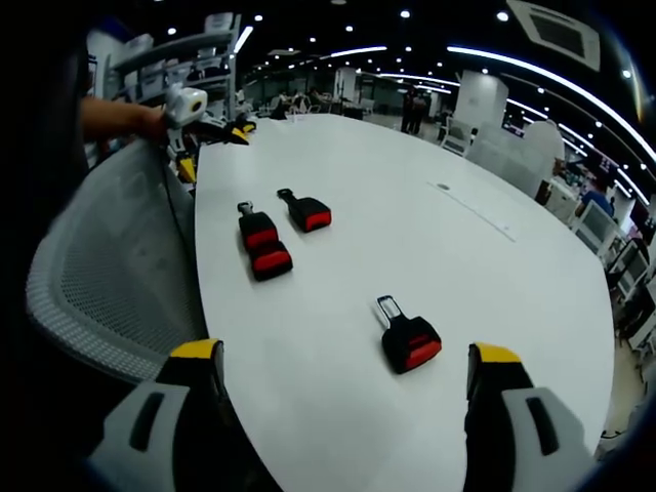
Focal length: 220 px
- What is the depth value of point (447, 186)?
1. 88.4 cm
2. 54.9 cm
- 2
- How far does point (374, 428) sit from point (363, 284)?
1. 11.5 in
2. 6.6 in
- 2
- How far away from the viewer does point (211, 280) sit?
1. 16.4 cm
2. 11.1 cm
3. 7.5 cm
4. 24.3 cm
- 4
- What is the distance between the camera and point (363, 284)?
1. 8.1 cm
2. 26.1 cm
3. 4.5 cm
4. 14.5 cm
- 2
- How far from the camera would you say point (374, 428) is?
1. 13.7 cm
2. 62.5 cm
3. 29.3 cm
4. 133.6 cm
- 1
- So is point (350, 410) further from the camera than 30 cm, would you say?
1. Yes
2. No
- 2
